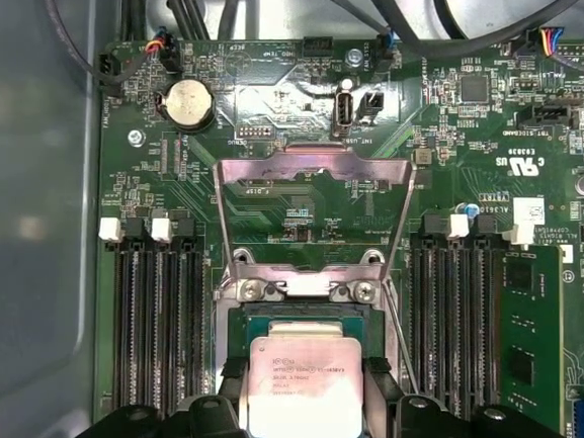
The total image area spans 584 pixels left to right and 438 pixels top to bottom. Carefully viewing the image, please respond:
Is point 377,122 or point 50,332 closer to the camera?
point 50,332

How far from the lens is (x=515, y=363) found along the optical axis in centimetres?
15.3

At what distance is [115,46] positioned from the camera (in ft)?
0.57

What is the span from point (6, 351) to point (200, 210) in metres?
0.08

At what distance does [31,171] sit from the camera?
0.13 meters

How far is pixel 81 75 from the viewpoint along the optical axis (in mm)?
162

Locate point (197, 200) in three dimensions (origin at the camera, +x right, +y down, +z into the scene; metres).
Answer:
(-0.040, -0.008, 0.171)

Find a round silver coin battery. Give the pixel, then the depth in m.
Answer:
(188, 105), 0.167 m

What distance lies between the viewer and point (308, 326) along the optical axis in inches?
6.22

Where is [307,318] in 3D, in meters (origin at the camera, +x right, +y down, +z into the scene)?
(0.006, 0.039, 0.160)

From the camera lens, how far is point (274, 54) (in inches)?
6.87

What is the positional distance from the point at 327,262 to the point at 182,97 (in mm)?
92

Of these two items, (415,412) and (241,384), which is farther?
(241,384)

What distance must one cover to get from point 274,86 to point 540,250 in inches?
4.78

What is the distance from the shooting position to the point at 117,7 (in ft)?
0.61

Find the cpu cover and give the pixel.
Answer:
[263, 163]

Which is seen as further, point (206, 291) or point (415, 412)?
point (206, 291)

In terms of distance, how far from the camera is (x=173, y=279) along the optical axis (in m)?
0.17

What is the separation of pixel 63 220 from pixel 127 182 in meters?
0.03
